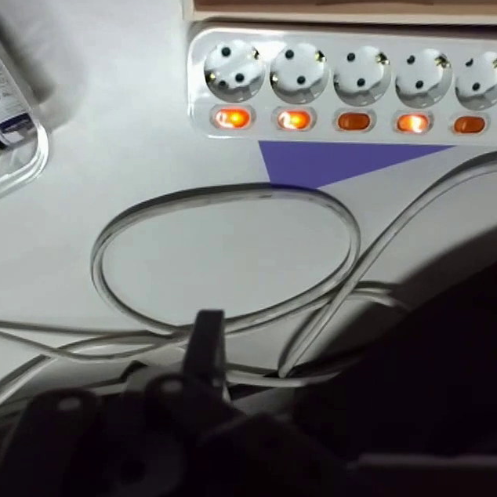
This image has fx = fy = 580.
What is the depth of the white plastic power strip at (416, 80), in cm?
38.7
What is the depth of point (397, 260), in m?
0.511
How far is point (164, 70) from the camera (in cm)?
40.2
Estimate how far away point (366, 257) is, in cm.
50.0
